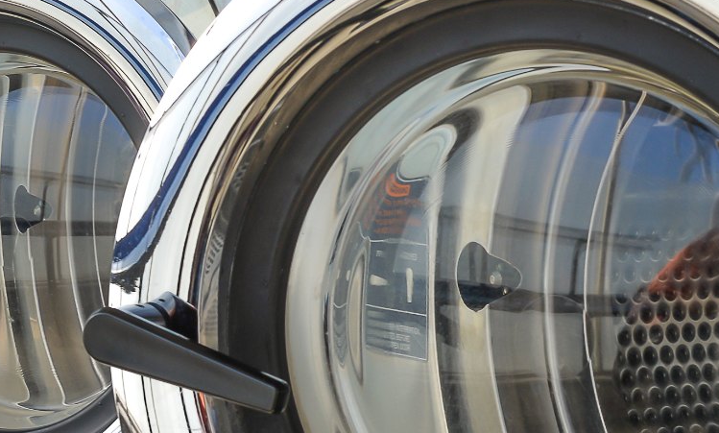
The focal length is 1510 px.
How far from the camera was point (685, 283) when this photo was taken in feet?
2.87

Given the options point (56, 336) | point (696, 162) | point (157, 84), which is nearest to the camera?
point (696, 162)

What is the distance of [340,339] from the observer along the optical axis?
1.01 metres

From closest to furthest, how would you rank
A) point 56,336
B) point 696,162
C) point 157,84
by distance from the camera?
point 696,162
point 157,84
point 56,336

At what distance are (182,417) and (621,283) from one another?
10.9 inches

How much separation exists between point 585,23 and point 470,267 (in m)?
0.20

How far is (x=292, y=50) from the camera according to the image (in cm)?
91

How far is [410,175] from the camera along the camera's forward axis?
98cm

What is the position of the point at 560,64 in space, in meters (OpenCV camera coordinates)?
(0.11, -0.09, 0.89)

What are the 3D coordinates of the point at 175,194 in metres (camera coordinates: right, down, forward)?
(-0.12, -0.01, 0.95)

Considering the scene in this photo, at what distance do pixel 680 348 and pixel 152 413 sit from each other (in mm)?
321

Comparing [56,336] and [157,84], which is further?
[56,336]

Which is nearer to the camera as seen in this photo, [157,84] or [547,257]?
[547,257]

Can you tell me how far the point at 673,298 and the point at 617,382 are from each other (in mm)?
71

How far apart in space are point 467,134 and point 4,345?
628mm

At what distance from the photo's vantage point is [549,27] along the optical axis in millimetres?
839

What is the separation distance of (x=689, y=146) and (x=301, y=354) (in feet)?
0.96

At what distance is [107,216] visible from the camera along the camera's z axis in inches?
50.5

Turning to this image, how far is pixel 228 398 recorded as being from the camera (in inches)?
35.3

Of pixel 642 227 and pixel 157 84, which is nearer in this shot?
pixel 642 227

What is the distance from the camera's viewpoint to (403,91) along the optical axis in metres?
0.93

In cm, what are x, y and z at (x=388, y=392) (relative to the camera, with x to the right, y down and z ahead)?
(2, 12, 100)

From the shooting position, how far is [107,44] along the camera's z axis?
1.14 meters
